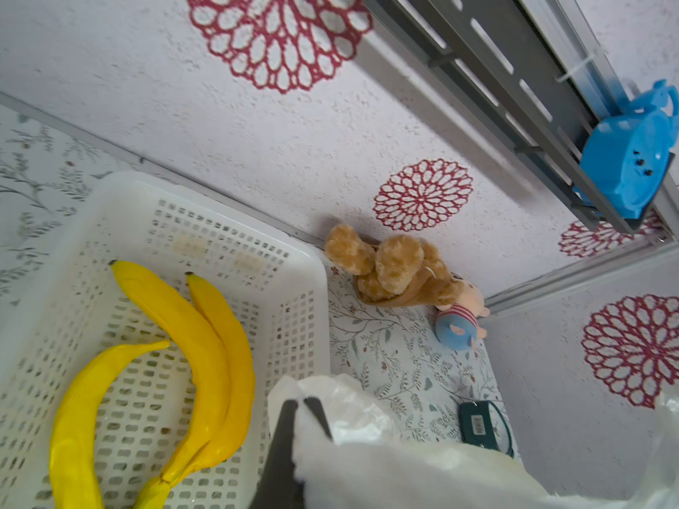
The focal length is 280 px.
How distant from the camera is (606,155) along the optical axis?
1.219 feet

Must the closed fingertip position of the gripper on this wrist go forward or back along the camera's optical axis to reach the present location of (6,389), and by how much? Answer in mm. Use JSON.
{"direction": "forward", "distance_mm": 53}

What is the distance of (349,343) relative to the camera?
0.473 m

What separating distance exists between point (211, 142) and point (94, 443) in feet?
1.150

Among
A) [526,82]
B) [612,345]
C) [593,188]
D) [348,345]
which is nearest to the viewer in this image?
[526,82]

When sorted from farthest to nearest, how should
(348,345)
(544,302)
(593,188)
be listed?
(544,302) → (348,345) → (593,188)

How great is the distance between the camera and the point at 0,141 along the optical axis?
28.7 cm

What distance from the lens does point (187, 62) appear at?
312 millimetres

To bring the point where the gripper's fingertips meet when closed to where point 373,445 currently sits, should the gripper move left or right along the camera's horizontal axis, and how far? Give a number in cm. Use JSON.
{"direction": "right", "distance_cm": 2.5}

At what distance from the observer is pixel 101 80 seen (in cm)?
31.1

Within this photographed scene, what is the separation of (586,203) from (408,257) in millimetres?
241

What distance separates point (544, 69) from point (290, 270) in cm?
35.7

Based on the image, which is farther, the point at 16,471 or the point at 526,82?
the point at 526,82

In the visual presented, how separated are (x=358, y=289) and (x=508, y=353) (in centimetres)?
53.3

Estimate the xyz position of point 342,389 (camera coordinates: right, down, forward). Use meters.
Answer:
(0.000, 0.063, 0.144)

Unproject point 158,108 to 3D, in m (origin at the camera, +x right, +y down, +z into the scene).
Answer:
(-0.239, -0.179, 0.347)

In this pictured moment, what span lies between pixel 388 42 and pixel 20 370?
419 millimetres

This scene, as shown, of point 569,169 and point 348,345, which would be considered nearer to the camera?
point 569,169

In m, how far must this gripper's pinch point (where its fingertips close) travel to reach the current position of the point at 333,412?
0.046

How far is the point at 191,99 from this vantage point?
34.3cm

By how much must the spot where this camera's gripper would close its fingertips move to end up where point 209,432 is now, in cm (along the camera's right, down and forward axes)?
(-10.6, 10.0, 14.8)

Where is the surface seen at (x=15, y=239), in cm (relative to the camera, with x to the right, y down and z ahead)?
(-33.6, -1.4, 25.8)

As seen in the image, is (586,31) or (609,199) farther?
(609,199)

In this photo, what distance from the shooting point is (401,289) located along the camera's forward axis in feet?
1.572

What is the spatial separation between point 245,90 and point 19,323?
310mm

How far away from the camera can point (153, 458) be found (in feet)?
0.792

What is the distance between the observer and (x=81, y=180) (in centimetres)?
32.8
